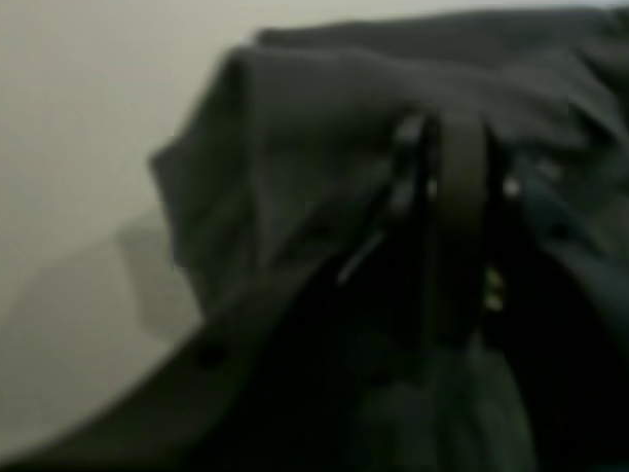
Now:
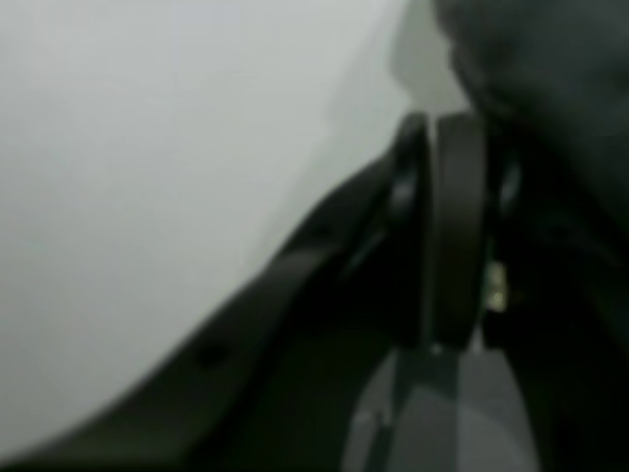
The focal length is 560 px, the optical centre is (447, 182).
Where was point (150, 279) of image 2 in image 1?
[188, 32]
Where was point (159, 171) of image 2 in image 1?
out of view
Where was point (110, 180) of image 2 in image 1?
out of view
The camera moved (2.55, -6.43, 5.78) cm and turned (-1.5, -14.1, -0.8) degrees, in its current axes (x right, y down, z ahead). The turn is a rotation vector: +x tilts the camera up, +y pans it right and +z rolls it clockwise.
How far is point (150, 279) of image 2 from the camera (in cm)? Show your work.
Match in image 1: (188, 32)
Lens distortion: small
With the camera's turn undone = (188, 32) rotated by (1.5, 14.1, 0.8) degrees = (342, 26)
Parallax in y = 26 − 279 = -253 px
Pixels from centre = 26 − 182 = -156 px
Depth = (focal length × move down − pixels from centre × move ahead) ÷ parallax = (560 × (-6.43) − (-156) × 5.78) ÷ (-253) = (-3600.8 − (-901.68)) ÷ (-253) = -2699.12 ÷ (-253) = 10.7 cm
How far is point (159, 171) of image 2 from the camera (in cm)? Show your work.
Match in image 1: out of view, so can't triangulate
Depth by eye ≈ 10.6 cm
